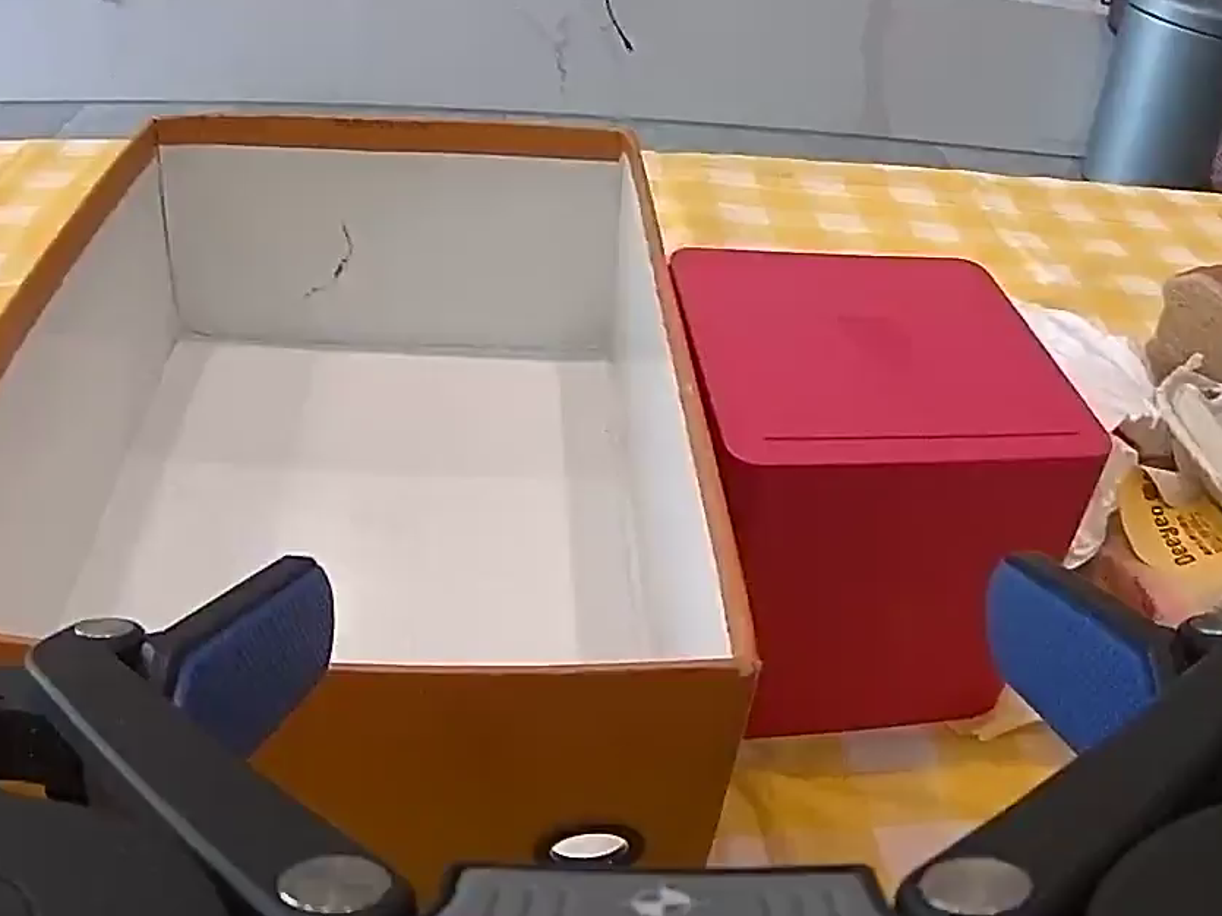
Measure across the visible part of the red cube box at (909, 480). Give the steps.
Real size ~ 15.7 cm
Edge pixels: (872, 256), (951, 725)
Apparent size = sqrt((951 - 872)**2 + (725 - 256)**2) = 476 px
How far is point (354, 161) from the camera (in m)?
0.428
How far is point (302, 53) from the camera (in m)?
1.698
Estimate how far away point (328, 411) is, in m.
0.432
